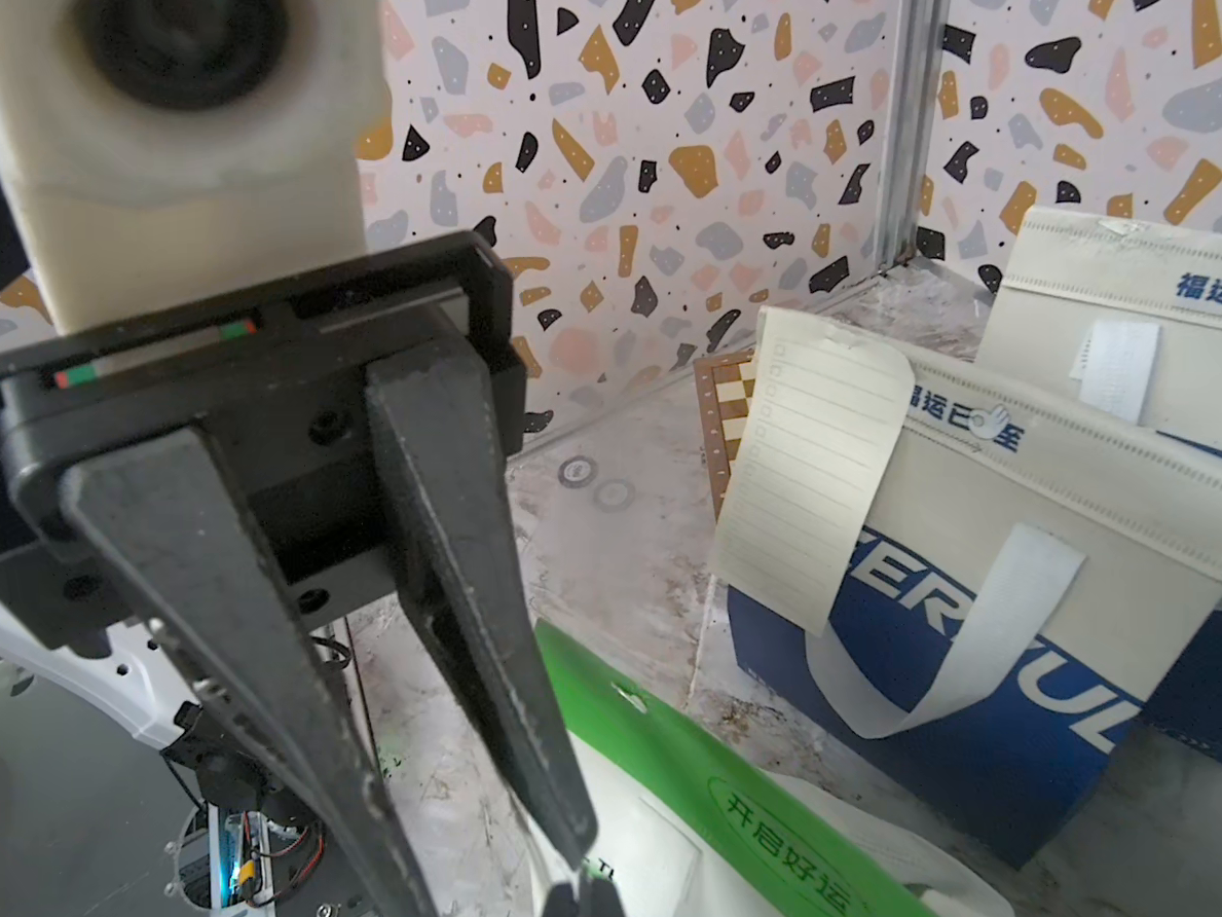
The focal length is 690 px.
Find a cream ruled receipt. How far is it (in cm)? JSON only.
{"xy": [834, 380], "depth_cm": 31.0}
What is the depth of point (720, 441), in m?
0.620
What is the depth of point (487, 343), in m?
0.142
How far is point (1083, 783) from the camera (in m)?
0.286
